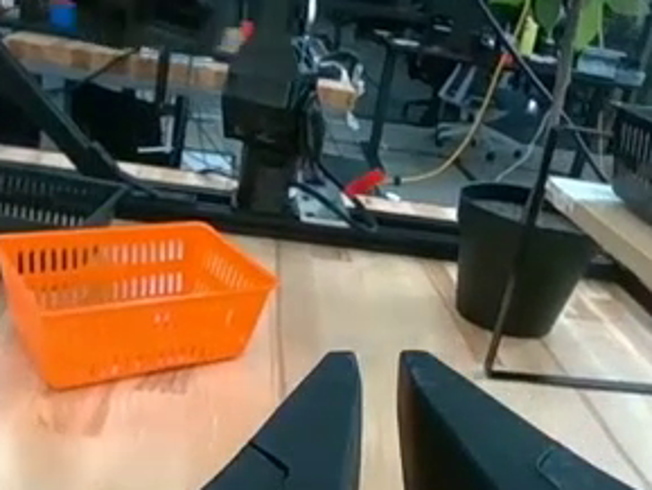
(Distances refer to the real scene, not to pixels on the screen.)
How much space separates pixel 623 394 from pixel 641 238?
7.70 inches

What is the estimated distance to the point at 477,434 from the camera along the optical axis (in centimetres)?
7.7

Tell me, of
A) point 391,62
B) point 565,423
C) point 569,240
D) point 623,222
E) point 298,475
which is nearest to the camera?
point 298,475

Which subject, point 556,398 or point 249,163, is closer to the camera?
point 556,398

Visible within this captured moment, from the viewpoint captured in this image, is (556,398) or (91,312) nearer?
(91,312)

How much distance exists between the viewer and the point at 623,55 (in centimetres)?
407.9

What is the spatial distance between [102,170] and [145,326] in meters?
0.283

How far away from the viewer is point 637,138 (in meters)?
0.387

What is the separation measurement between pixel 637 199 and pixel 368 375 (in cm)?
20.1

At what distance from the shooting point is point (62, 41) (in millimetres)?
1463

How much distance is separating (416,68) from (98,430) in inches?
141.84

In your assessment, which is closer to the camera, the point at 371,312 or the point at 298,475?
the point at 298,475

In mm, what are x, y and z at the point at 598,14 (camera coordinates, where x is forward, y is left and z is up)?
(492, -180, 151)

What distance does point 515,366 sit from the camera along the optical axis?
0.535 meters

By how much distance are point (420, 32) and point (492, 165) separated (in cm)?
76.4

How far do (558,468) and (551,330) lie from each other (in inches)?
22.25

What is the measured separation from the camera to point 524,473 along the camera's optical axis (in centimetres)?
6.8

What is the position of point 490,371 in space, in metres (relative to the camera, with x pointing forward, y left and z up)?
(0.519, -0.116, -0.089)

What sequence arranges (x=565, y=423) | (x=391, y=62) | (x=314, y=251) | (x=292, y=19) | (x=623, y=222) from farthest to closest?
(x=391, y=62), (x=314, y=251), (x=292, y=19), (x=565, y=423), (x=623, y=222)

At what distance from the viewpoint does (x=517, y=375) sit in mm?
519

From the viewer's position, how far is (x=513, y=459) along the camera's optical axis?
0.071 metres

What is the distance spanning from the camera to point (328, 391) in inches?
3.55

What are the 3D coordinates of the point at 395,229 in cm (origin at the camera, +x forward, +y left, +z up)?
(73.1, -6.9, 1.5)
